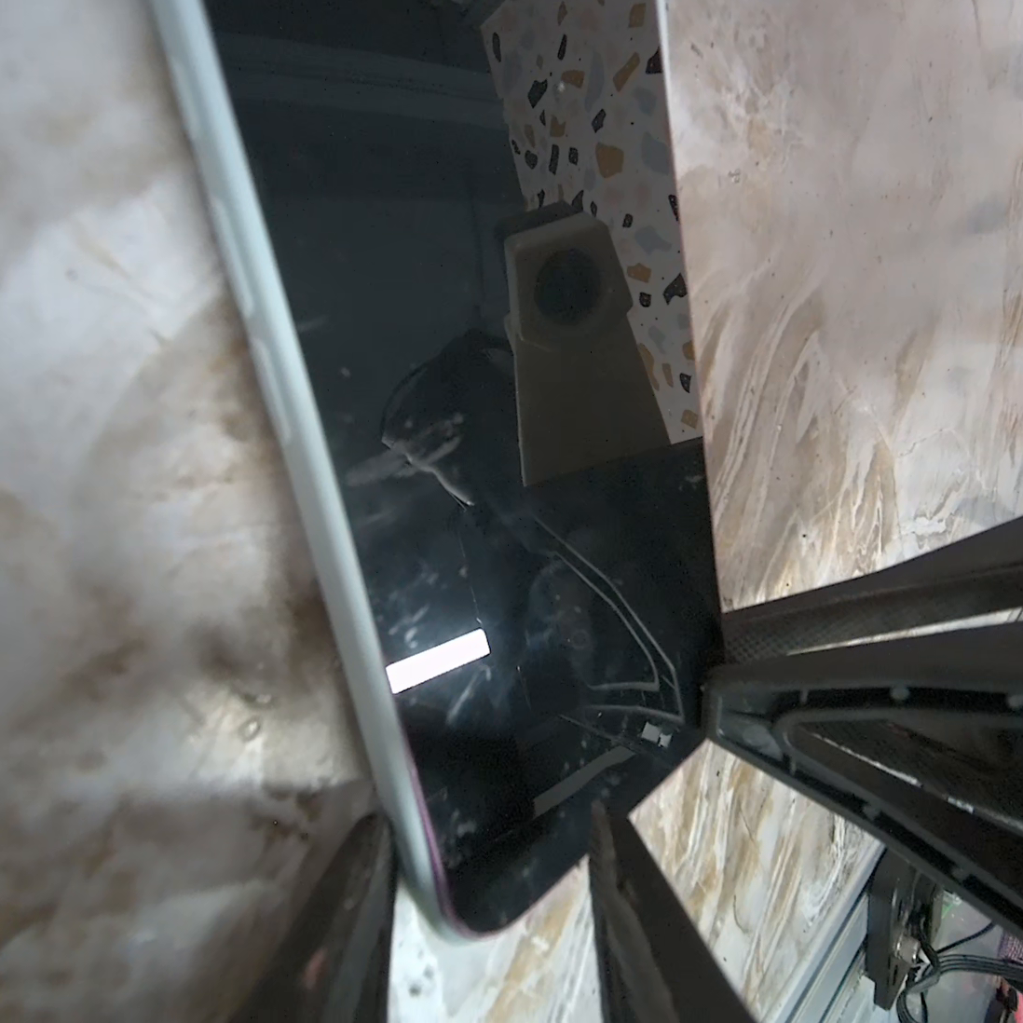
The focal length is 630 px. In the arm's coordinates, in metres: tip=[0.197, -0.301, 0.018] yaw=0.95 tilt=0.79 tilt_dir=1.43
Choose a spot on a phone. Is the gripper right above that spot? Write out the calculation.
Phone: pixel (523, 706)
Going straight down, the gripper lands at: (473, 849)
Error right in the picture: about 0.010 m
Error up in the picture: about 0.019 m
Picture right, in the arm's axes = (cos(yaw), sin(yaw)) = (cos(0.95), sin(0.95)) = (0.582, 0.813)
Picture up, in the arm's axes = (-sin(yaw), cos(yaw)) = (-0.813, 0.582)
Move = error right * picture right + error up * picture up = 0.010 * (0.582, 0.813) + 0.019 * (-0.813, 0.582) = (-0.010, 0.019) m
Goal = tip + move = (0.197, -0.301) + (-0.010, 0.019) = (0.187, -0.282) m
Distance to move = sqrt((-0.010)^2 + 0.019^2) = 0.021 m
Lined up (within 0.02 m)? 0.021 >= 0.02, so no
